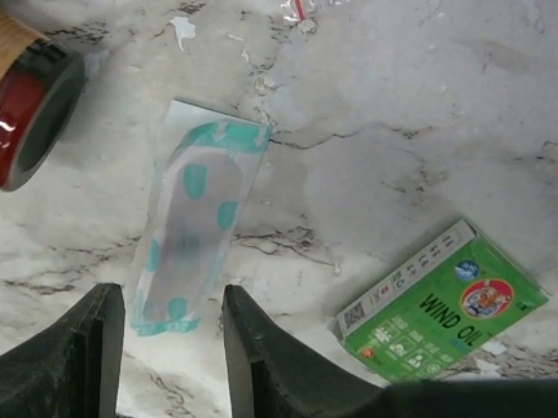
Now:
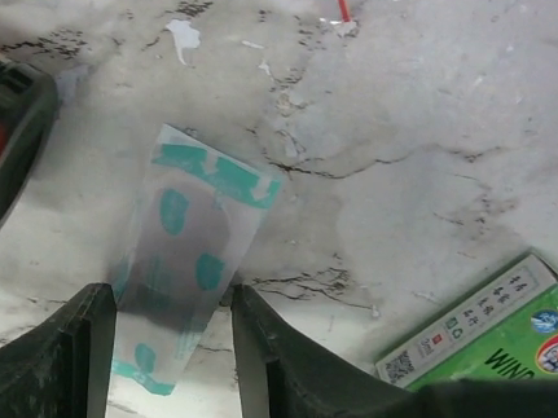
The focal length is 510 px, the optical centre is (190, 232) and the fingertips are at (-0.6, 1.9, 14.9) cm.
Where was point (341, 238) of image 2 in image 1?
[307, 201]
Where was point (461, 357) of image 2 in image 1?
[401, 302]
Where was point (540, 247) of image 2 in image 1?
[469, 214]
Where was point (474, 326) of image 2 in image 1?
[412, 277]
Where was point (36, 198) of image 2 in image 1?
[62, 158]
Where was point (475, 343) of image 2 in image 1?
[412, 289]
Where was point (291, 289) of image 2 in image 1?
[267, 245]
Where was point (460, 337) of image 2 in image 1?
[401, 286]
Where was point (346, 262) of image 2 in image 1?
[311, 222]
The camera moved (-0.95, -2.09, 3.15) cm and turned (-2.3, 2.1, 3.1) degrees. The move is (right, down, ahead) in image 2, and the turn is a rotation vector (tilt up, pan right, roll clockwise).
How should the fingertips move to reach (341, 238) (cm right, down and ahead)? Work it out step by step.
In image 1: (307, 201)
Lens distortion: small
Corrected for the turn = (307, 201) rotated by (2.3, -2.1, -3.1) degrees = (285, 175)
Parallax in y = 175 - 238 = -63 px
Pixels from centre = 175 - 232 = -57 px
Depth = (focal length × move down - pixels from centre × move ahead) / parallax = (510 × (-2.09) - (-57) × 3.15) / (-63) = (-1065.9 - (-179.55)) / (-63) = -886.35 / (-63) = 14.1 cm
Right of the camera = (x - centre x) × depth / focal length = (341 - 190) × 14.1 / 510 = 4.2 cm
Down from the camera = (y - centre y) × depth / focal length = (238 - 232) × 14.1 / 510 = 0.2 cm
From the fingertips = (right, down, depth) - fingertips = (4.2, 0.2, 14.1) - (-0.6, 1.9, 14.9) = (4.8, -1.7, -0.8) cm
Between the fingers? maybe
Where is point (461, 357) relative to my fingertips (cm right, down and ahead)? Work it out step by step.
In image 1: (401, 302)
Lens distortion: small
Corrected for the turn = (401, 302) rotated by (2.3, -2.1, -3.1) degrees = (381, 270)
Parallax in y = 270 - 357 = -87 px
Pixels from centre = 270 - 232 = 38 px
Depth = (focal length × move down - pixels from centre × move ahead) / parallax = (510 × (-2.09) - 38 × 3.15) / (-87) = (-1065.9 - 119.7) / (-87) = -1185.6 / (-87) = 13.6 cm
Right of the camera = (x - centre x) × depth / focal length = (461 - 190) × 13.6 / 510 = 7.2 cm
Down from the camera = (y - centre y) × depth / focal length = (357 - 232) × 13.6 / 510 = 3.3 cm
From the fingertips = (right, down, depth) - fingertips = (7.2, 3.3, 13.6) - (-0.6, 1.9, 14.9) = (7.8, 1.4, -1.3) cm
Between the fingers? no
